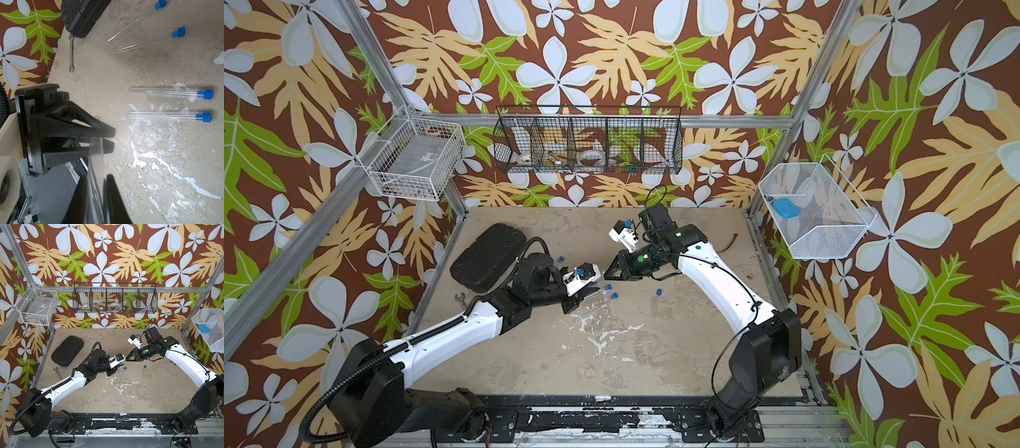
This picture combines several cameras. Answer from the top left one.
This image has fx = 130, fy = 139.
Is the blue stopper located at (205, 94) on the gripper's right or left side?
Right!

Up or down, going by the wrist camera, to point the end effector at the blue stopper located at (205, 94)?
Up, in its own frame.

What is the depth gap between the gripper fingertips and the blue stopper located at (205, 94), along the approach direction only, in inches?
5.7 inches in the pointing direction.

